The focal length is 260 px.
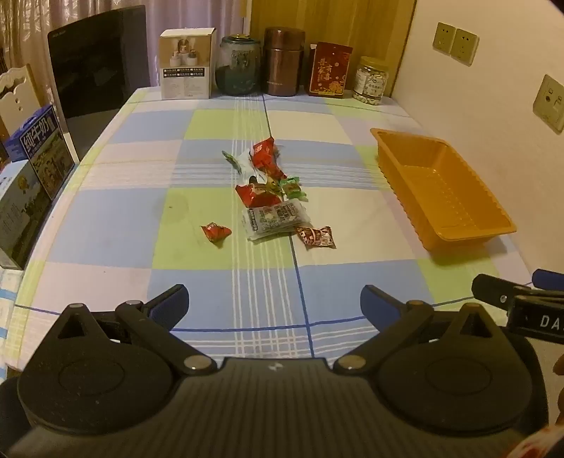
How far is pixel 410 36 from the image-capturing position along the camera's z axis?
61.3 centimetres

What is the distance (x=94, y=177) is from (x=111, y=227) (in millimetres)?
142

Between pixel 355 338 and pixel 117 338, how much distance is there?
0.245 meters

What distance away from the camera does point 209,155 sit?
455 mm

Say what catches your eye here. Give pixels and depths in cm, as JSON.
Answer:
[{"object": "black screen", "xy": [95, 59], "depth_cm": 60.2}, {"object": "red tin", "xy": [330, 68], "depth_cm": 63.3}, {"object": "white box", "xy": [186, 63], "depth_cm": 54.4}, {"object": "empty orange tray", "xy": [444, 190], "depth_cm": 45.8}, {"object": "small red candy", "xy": [215, 231], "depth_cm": 31.9}, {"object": "plastic jar", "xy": [371, 80], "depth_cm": 65.8}]

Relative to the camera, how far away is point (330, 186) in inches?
16.81

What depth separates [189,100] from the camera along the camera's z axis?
2.013 ft

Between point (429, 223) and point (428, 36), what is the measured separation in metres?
0.660

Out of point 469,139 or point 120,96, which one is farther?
point 120,96

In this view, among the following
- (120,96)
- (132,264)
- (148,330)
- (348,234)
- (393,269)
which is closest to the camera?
(148,330)

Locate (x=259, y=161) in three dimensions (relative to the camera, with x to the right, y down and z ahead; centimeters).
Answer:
(-2.4, -10.2, 42.8)

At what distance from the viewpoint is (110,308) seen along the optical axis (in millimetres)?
246

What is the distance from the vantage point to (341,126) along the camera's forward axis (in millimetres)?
586

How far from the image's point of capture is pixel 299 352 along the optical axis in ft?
0.803

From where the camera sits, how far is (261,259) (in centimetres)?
32.0

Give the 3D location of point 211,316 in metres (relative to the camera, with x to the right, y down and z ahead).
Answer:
(-0.067, 0.100, 0.262)

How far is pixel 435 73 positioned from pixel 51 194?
1293 millimetres

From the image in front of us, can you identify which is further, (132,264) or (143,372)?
(132,264)
